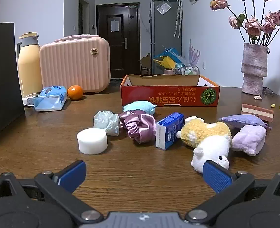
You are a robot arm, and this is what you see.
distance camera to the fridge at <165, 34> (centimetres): 305
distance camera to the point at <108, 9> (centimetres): 439
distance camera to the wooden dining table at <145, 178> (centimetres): 28
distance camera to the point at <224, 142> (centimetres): 29
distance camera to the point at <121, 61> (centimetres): 494
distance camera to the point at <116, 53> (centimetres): 485
